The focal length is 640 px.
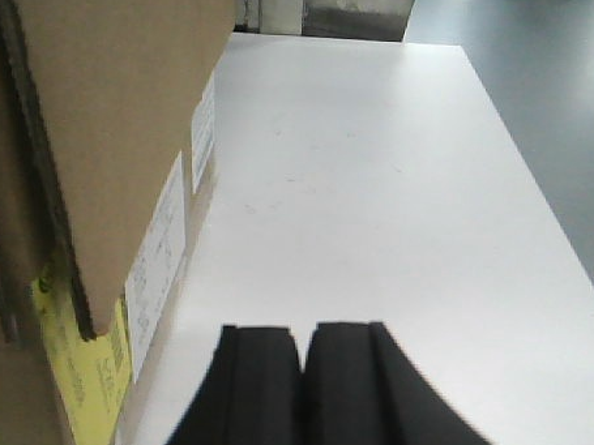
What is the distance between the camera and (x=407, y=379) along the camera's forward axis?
90mm

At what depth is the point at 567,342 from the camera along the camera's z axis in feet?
1.157

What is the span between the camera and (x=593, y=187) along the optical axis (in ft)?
6.169

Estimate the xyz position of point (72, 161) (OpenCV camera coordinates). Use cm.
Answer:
(-5.3, -1.5, 15.2)

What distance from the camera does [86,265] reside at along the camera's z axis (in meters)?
0.165

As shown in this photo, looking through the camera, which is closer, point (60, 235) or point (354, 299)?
point (60, 235)

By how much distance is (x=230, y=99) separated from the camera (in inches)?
22.97

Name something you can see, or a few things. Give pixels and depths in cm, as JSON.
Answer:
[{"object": "yellow label", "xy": [88, 377], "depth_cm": 19.8}, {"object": "box", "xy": [101, 72], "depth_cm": 16.9}]

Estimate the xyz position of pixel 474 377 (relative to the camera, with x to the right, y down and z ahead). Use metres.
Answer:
(0.089, 0.078, 0.330)

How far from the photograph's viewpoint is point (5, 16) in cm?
12.0

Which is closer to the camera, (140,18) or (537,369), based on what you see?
(140,18)

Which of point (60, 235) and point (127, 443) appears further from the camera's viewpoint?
point (127, 443)

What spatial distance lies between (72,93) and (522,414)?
259 millimetres

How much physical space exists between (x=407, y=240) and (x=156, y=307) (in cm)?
18.9

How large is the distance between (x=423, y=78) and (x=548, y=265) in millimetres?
297

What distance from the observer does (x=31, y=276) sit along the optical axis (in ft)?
0.497

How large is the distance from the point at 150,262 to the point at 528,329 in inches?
8.39

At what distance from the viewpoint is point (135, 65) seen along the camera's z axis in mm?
200
